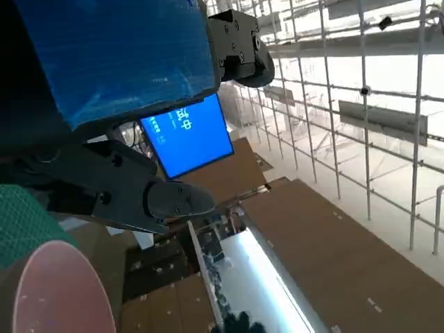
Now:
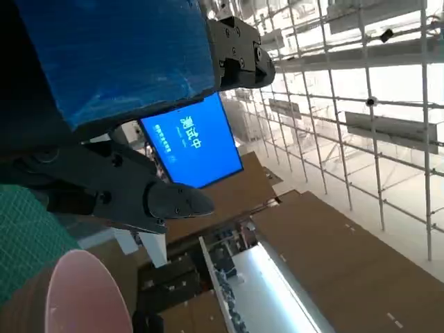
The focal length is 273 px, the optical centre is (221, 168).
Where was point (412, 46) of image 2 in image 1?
[409, 35]
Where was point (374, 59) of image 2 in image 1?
[371, 47]
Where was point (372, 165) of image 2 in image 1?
[362, 155]
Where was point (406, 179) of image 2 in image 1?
[394, 170]
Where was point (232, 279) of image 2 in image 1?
[219, 262]
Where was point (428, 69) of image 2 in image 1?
[423, 60]
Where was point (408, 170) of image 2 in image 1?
[397, 161]
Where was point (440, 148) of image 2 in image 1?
[429, 140]
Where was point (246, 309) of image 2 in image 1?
[232, 291]
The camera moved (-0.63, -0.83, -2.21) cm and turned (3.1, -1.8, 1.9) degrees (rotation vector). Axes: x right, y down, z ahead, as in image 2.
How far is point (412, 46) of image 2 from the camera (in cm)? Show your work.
Same point in image 1: (409, 35)
Lens distortion: small
With the camera's turn undone = (409, 35) rotated by (-3.1, 1.8, -1.9) degrees = (413, 44)
Shift in y = 44 - 46 = -2 px, too small to triangulate
Depth by eye: about 236.9 cm
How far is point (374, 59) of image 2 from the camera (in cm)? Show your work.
Same point in image 1: (371, 47)
Lens distortion: small
With the camera's turn undone = (371, 47) rotated by (-3.1, 1.8, -1.9) degrees = (375, 57)
Shift in y = 57 - 59 = -2 px, too small to triangulate
Depth by eye: about 278.2 cm
